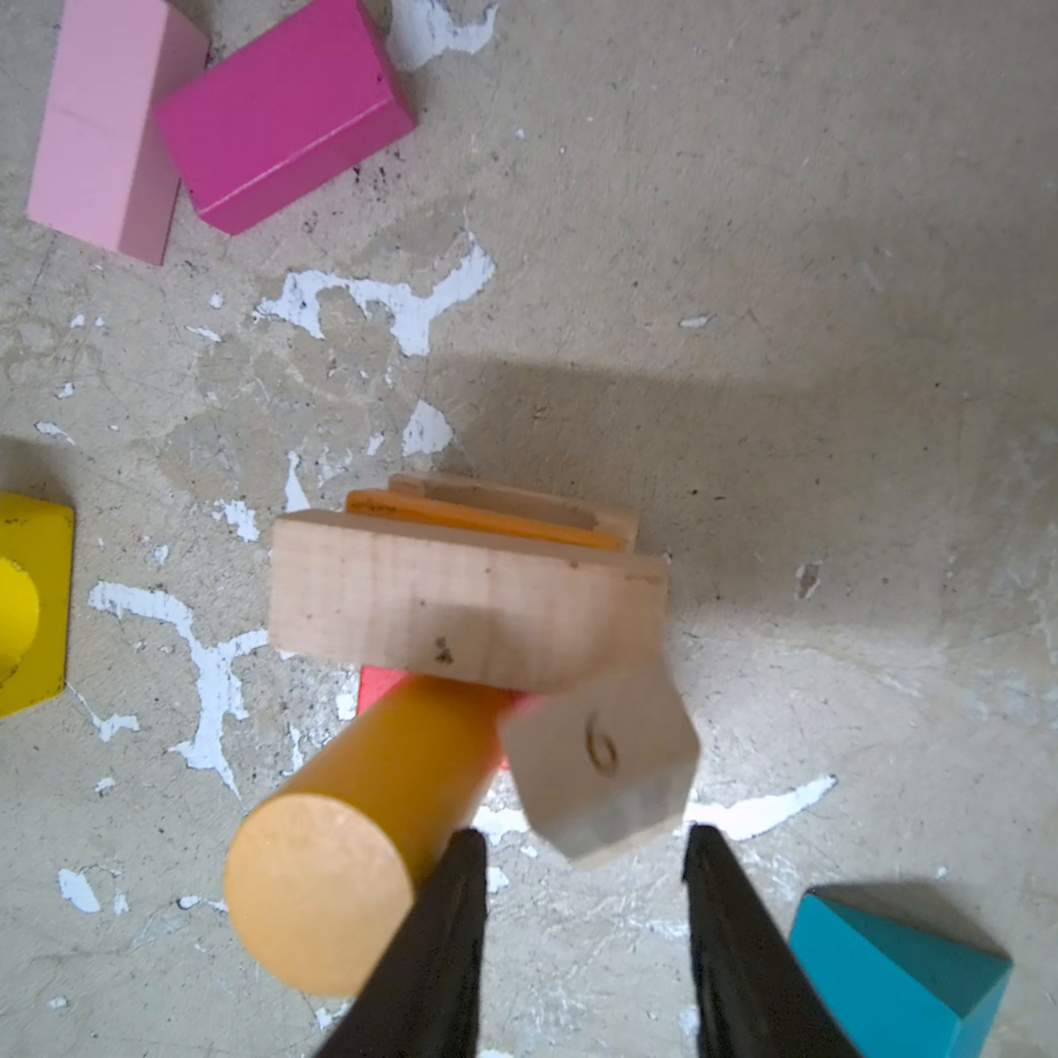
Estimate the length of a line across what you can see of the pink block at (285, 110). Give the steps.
Actual size ≈ 6.0 cm
Edges: (181, 173), (383, 53)
Size in pixels = √((383 − 181)² + (173 − 53)²) = 235 px
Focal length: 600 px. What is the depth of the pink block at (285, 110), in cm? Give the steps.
Distance = focal length × actual size ÷ size in pixels = 600 × 6.0 ÷ 235 = 15.3 cm
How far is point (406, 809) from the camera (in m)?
0.088
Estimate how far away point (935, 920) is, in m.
0.164
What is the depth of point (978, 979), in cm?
15.1
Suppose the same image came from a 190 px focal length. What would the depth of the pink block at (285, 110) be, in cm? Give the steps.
Distance = focal length × actual size ÷ size in pixels = 190 × 6.0 ÷ 235 = 4.9 cm
